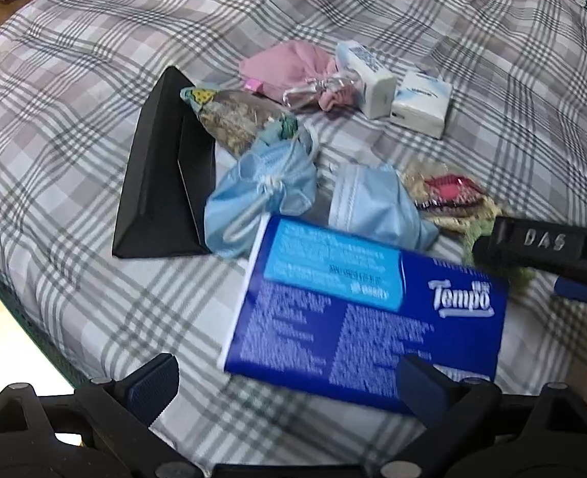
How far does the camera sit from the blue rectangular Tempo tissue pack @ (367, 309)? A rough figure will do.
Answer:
0.20 m
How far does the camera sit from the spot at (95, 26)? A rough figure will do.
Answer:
0.40 m
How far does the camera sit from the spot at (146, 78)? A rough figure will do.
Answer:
0.38 m
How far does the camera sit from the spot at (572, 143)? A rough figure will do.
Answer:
0.41 m
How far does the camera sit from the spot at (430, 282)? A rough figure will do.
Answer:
0.20 m
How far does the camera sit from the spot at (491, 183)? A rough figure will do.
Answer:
0.32 m
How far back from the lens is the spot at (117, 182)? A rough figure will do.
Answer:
0.30 m
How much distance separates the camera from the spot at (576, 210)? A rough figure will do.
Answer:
0.33 m
